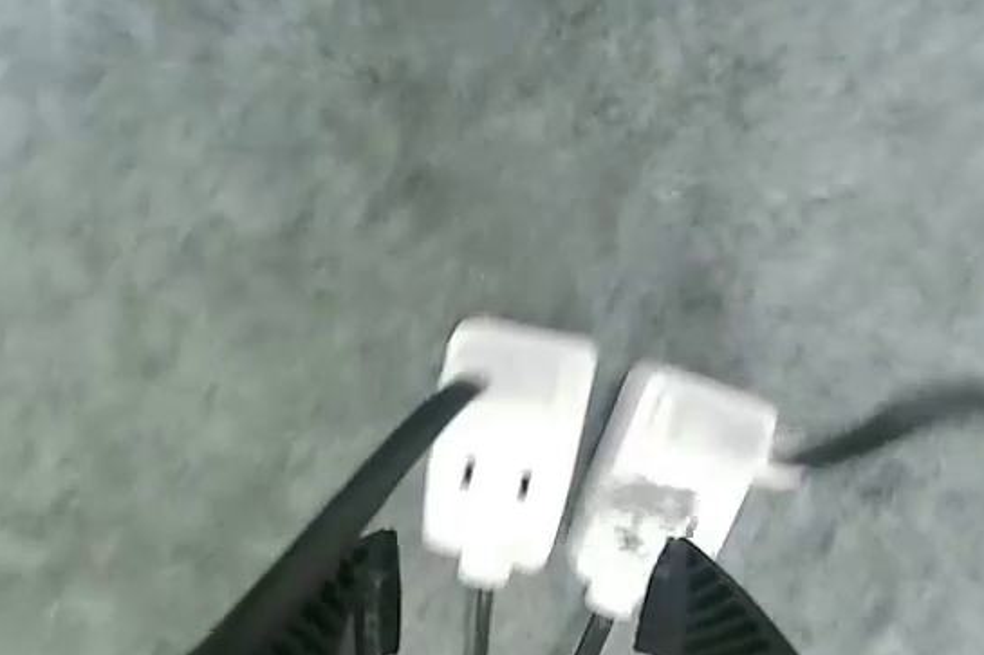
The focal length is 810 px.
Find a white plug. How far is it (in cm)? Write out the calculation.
Location: (501, 466)
Edges: (473, 584), (527, 327)
Span in pixels = sqrt((527 - 473)**2 + (584 - 327)**2) = 263 px
Real span ~ 5.8 cm
Distance = focal length * real span / span in pixels = 810 * 5.8 / 263 = 17.9 cm
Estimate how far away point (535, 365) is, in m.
0.163
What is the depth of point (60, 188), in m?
0.174
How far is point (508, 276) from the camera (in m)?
0.184
